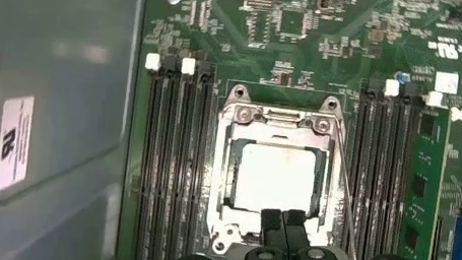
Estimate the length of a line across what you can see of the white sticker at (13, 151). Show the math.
Real size ~ 3.1 cm
Edge pixels: (9, 187), (19, 98)
Size in pixels = sqrt((19 - 9)**2 + (187 - 98)**2) = 90 px
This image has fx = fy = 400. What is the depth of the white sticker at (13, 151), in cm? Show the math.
Depth = focal length * real size / size in pixels = 400 * 3.1 / 90 = 13.8 cm
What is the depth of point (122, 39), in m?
0.219
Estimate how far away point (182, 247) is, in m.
0.241
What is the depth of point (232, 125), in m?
0.237
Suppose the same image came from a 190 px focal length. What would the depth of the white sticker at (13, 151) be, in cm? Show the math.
Depth = focal length * real size / size in pixels = 190 * 3.1 / 90 = 6.5 cm
